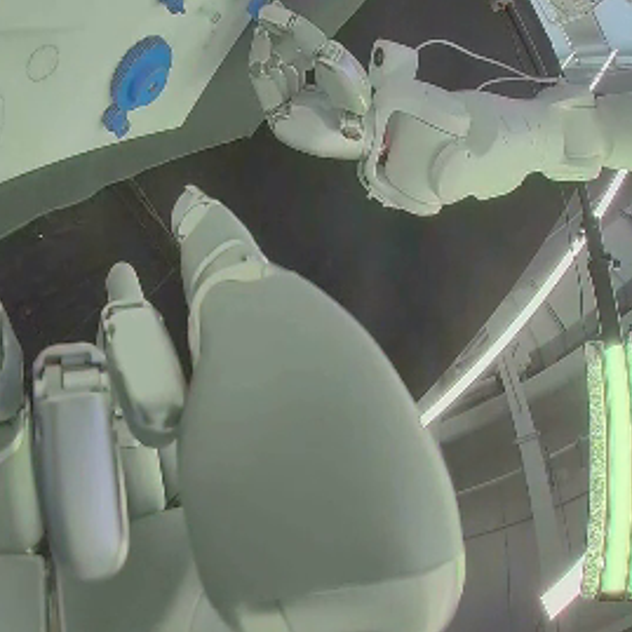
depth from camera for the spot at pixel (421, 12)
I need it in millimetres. Around 585 millimetres.
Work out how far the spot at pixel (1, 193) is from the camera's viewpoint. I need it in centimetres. Its depth is about 15.4 centimetres.
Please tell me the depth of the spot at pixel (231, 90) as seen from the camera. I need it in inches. Maybe 16.9 inches.
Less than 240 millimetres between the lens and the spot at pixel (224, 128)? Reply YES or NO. NO
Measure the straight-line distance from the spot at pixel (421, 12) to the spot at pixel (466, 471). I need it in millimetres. It comes to 2721 millimetres.
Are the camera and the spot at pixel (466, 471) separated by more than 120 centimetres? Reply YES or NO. YES
